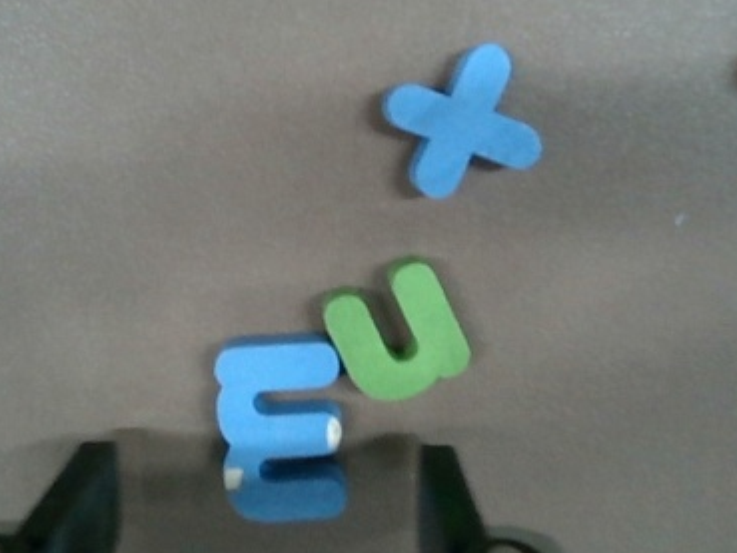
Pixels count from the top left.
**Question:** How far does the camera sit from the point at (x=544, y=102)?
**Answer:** 5.9 inches.

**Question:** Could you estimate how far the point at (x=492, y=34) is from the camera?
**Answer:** 5.8 inches.

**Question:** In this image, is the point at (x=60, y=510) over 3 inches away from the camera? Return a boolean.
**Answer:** True

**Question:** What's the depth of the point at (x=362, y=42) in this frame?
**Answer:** 5.7 inches.

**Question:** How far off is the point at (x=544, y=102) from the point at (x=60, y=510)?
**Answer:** 4.5 inches.

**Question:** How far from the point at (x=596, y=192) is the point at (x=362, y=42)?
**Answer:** 2.1 inches.

